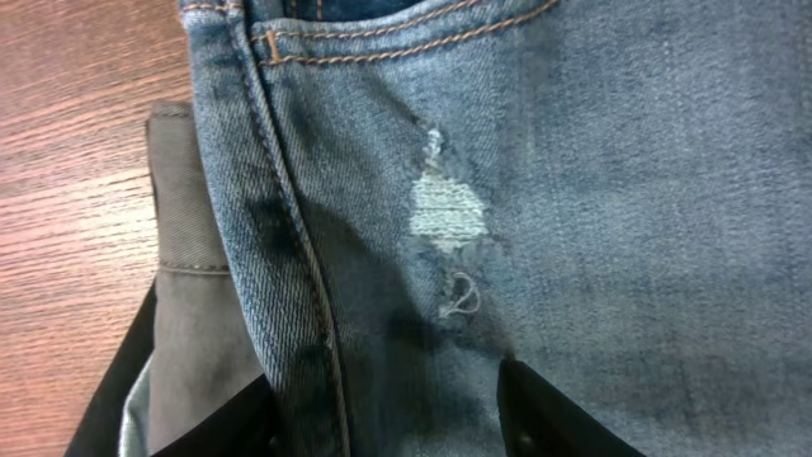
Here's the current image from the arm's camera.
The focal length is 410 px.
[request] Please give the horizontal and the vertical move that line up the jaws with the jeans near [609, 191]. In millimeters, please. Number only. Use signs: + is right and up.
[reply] (+47, +40)
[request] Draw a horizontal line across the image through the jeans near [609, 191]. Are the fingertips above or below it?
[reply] below
